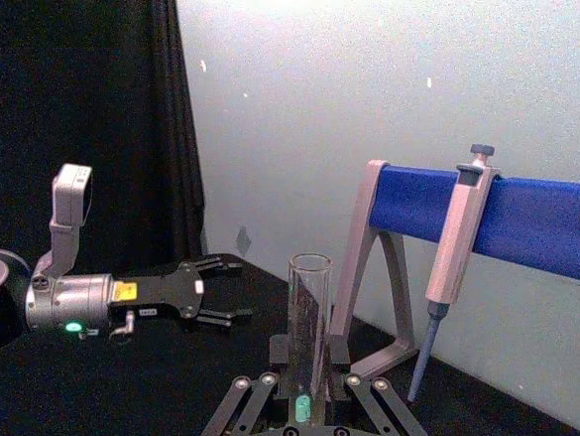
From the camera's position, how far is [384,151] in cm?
55.9

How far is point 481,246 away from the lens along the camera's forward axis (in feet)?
1.081

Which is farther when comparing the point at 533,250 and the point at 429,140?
the point at 429,140

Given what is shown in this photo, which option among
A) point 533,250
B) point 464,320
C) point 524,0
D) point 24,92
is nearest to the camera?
point 533,250

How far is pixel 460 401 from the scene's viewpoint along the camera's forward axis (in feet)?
1.452

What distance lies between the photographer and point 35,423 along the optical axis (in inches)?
16.25

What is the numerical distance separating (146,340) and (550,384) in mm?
524

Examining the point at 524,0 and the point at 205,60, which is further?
the point at 205,60

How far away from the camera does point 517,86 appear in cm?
40.0

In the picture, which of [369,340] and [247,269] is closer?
[369,340]

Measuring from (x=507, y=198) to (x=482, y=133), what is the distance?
0.148 metres

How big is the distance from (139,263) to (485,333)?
0.834m

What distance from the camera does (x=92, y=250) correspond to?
36.82 inches

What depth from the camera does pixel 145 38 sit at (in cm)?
94.4

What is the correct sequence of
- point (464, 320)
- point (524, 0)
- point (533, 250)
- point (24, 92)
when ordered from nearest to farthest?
1. point (533, 250)
2. point (524, 0)
3. point (464, 320)
4. point (24, 92)

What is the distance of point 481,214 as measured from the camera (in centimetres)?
32.5

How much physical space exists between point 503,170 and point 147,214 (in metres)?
0.840

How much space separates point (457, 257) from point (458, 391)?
229 mm

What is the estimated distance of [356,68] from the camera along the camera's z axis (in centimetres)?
56.8

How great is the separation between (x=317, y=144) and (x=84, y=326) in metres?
0.441

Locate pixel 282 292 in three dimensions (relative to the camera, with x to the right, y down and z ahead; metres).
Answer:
(-0.015, 0.143, 0.749)

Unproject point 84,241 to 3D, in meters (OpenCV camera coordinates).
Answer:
(-0.487, 0.057, 0.920)

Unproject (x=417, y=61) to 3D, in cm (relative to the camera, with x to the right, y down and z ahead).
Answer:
(15.9, -19.5, 48.7)
